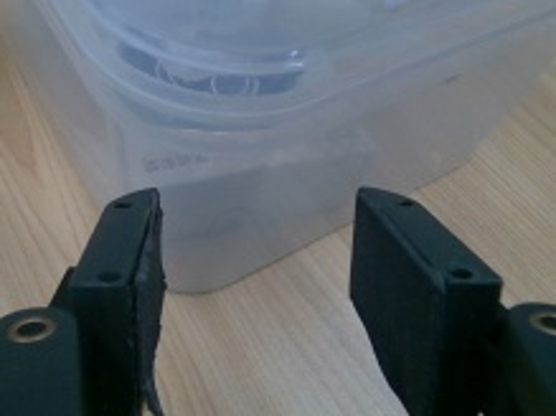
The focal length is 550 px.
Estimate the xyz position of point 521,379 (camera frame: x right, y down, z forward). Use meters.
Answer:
(0.028, 0.020, 0.067)

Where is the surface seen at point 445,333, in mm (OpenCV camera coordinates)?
(21, 16, 75)

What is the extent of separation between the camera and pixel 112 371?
0.240ft

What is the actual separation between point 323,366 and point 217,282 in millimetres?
46

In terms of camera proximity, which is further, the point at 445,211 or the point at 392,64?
the point at 445,211

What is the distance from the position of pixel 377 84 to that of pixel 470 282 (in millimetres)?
81

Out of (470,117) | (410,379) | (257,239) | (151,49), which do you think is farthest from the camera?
(470,117)

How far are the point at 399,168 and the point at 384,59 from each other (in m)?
0.08

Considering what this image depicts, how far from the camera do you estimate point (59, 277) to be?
189 mm

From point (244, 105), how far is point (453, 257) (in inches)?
2.41

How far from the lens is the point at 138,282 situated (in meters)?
0.07

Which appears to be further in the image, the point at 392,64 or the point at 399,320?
the point at 392,64

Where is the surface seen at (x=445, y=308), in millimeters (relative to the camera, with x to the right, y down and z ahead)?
(21, 13, 74)

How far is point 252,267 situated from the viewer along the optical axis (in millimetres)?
200

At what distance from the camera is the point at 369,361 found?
0.20 meters

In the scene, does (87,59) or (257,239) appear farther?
(257,239)

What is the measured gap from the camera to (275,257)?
0.677 ft

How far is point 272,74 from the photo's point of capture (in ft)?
0.40

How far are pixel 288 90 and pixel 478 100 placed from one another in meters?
0.11

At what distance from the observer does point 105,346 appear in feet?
0.24

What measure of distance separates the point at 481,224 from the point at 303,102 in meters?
0.14

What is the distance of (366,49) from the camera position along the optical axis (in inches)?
5.43

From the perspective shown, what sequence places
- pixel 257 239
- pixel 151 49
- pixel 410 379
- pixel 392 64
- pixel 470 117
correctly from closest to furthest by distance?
pixel 410 379, pixel 151 49, pixel 392 64, pixel 257 239, pixel 470 117
